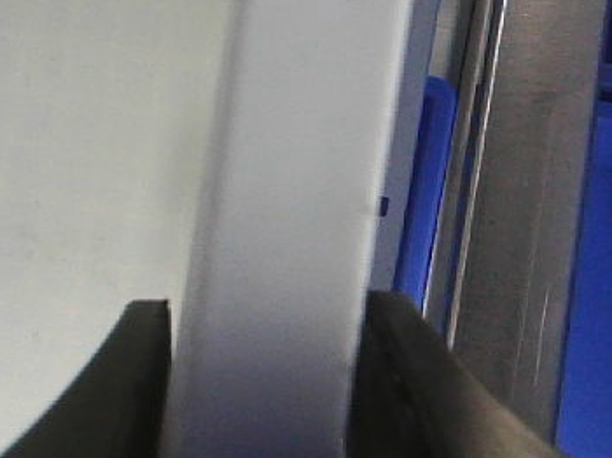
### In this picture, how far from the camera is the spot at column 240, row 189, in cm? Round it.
9 centimeters

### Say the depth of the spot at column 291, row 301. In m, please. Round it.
0.09 meters

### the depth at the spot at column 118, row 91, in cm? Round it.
31 centimeters

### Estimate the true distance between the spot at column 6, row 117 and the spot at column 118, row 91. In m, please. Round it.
0.04 meters

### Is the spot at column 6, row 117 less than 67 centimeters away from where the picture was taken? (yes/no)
Yes

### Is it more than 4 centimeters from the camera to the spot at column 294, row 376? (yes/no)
Yes

